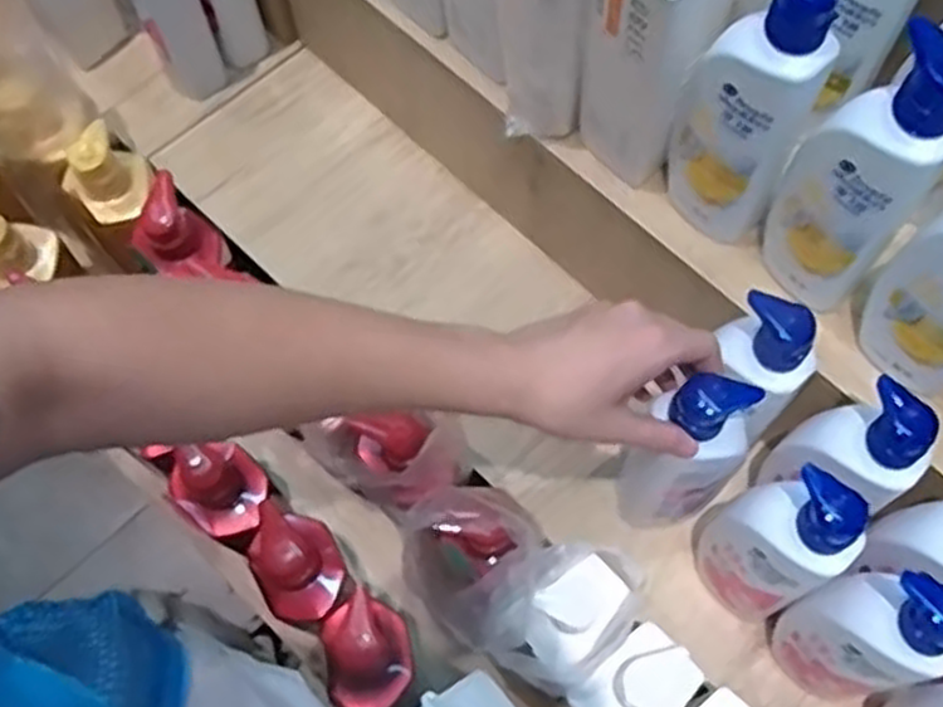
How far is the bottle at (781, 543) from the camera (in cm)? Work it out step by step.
Endpoints: (705, 586), (857, 493)
True span ~ 12.3 cm
Span in the image = sqrt((857 - 705)**2 + (586 - 493)**2) = 178 px
Focal length ~ 920 px
Depth = focal length * true span / span in the image = 920 * 12.3 / 178 = 63.6 cm
